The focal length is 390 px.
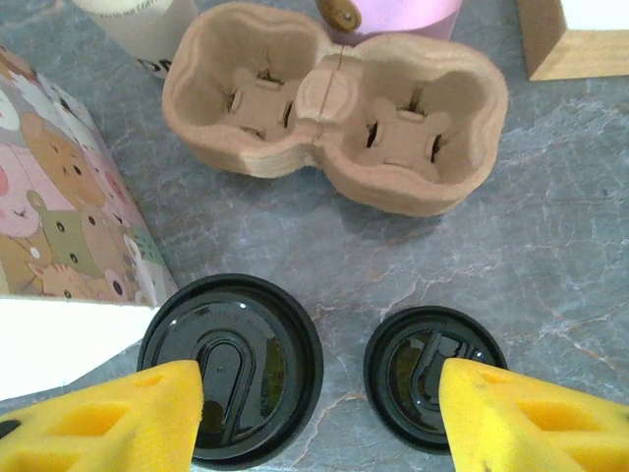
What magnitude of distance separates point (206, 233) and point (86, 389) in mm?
243

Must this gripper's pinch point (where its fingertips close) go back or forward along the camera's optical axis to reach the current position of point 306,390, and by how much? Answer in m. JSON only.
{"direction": "forward", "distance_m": 0.081}

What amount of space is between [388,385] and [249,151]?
16.7 centimetres

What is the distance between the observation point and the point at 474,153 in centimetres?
22.7

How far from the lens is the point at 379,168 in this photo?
0.750 feet

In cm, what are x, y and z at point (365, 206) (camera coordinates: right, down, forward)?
(3.7, -2.0, 30.4)

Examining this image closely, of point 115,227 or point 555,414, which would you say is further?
point 115,227

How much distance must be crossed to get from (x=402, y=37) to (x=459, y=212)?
133mm

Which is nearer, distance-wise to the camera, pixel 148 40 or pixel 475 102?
pixel 475 102

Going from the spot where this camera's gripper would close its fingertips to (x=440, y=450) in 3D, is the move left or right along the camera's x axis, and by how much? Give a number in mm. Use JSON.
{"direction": "right", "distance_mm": 73}

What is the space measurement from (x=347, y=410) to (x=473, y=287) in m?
0.13

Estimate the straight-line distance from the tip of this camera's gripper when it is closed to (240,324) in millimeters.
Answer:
90

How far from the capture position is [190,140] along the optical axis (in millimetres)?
242

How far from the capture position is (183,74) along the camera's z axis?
25.2 cm

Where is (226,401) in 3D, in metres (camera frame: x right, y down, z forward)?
(-0.041, 0.075, 0.169)

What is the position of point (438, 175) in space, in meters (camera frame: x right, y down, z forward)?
(0.082, -0.039, 0.263)

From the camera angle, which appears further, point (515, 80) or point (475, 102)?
point (515, 80)

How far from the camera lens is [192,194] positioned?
31.9 cm

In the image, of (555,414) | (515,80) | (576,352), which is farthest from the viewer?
(515,80)

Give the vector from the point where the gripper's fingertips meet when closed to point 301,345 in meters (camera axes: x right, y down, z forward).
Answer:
(-0.008, 0.017, 0.083)

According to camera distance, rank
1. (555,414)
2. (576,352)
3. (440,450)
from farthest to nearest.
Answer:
(576,352)
(440,450)
(555,414)

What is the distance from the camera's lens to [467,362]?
0.284ft

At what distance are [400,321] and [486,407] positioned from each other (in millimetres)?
186

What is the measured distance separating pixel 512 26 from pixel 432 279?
0.747 ft

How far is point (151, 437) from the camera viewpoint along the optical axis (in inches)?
2.65

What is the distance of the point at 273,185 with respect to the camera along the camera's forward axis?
0.31 meters

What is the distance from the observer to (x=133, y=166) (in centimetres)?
32.9
